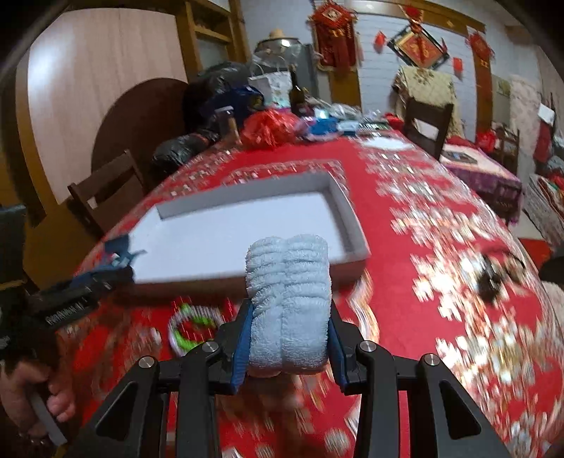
Depth-wise, the surface at (351, 371) or the surface at (451, 255): which comes first?
the surface at (351, 371)

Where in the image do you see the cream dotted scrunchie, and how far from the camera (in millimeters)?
cream dotted scrunchie not found

Is a fluffy light blue scrunchie in the frame? Yes or no?
yes

